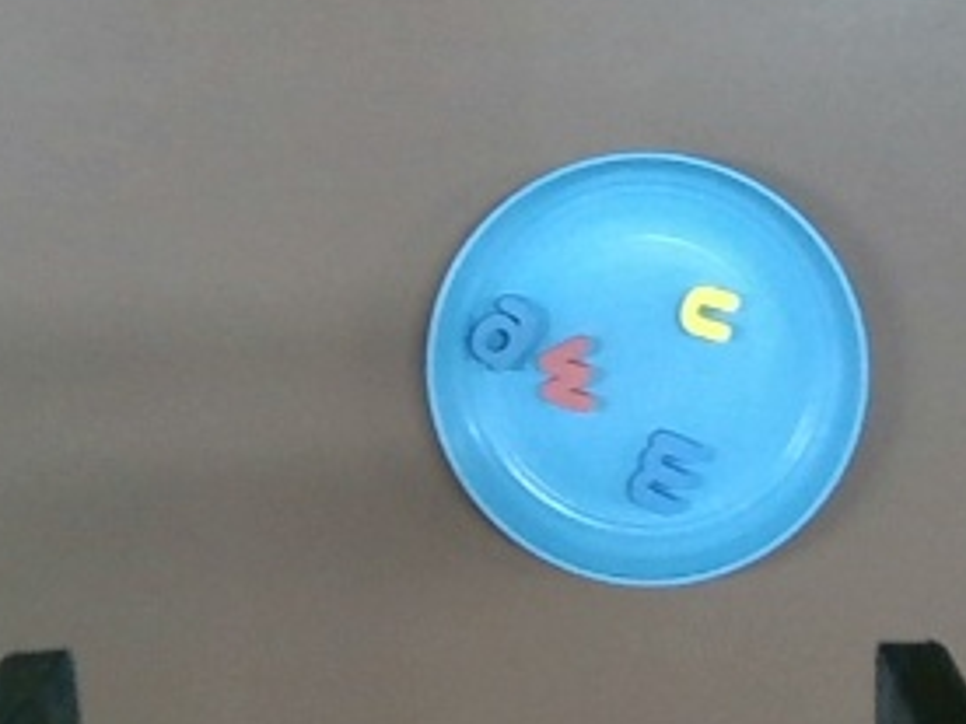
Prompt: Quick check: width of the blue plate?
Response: 19.7 centimetres

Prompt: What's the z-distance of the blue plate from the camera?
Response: 62.7 centimetres

